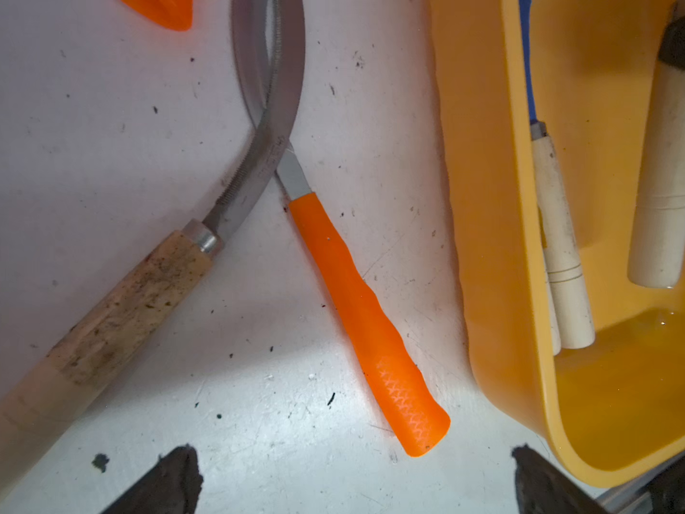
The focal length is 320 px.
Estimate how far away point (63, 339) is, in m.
0.121
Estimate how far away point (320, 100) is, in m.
0.169
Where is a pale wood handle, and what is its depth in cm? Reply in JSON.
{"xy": [563, 259], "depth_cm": 19.7}
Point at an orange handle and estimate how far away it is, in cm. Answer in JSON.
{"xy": [419, 419], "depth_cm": 17.2}
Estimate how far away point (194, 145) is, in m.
0.149
